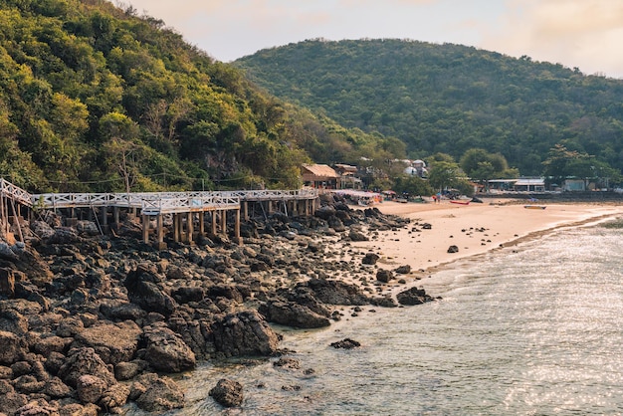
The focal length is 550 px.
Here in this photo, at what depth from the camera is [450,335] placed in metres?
21.0

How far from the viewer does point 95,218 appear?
3859cm

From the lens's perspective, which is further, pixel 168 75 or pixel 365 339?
pixel 168 75

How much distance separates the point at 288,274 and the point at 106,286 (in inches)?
388

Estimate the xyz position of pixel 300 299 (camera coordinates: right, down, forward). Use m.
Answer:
(-0.48, 3.81, 22.84)

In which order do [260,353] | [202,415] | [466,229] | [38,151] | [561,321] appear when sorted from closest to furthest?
[202,415], [260,353], [561,321], [38,151], [466,229]

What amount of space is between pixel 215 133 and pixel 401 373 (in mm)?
42782

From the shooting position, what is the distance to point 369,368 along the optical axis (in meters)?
17.7

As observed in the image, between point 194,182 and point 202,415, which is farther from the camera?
point 194,182

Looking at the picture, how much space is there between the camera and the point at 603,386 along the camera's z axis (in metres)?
16.6

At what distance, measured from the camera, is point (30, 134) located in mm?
40375

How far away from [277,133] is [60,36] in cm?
2683

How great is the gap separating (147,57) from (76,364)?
54.3m

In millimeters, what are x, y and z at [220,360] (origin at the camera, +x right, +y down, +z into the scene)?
(-2995, 5024, 17969)

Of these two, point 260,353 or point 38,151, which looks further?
point 38,151

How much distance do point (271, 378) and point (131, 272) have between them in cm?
980

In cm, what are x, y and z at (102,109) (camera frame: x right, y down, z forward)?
(-1894, -886, 4941)

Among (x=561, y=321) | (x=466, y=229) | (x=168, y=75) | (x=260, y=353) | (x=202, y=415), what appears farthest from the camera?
(x=168, y=75)

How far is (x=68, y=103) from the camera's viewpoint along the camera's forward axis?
147 feet

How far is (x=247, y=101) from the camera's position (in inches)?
2980

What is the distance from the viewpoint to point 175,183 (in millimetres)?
50750

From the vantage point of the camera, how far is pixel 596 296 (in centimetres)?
2691

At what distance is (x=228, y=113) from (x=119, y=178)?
64.2 feet
